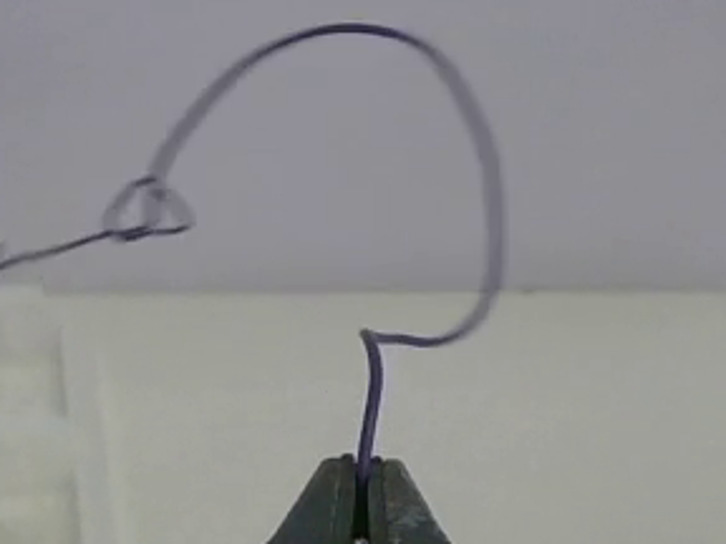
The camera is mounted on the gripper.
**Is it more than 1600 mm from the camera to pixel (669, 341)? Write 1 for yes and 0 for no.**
0

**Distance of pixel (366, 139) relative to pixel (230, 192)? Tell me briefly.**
Straight-line distance, pixel (230, 192) to pixel (366, 139): 110 mm.

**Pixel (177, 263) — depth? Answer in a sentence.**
Pixel (177, 263) has a depth from the camera of 806 mm.

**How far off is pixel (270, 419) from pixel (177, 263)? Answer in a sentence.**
Pixel (177, 263) and pixel (270, 419) are 147 mm apart.

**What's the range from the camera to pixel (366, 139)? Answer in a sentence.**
The estimated depth of pixel (366, 139) from the camera is 741 mm.

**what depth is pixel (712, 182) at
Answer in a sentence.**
Relative to the camera, pixel (712, 182) sits at a depth of 839 mm.

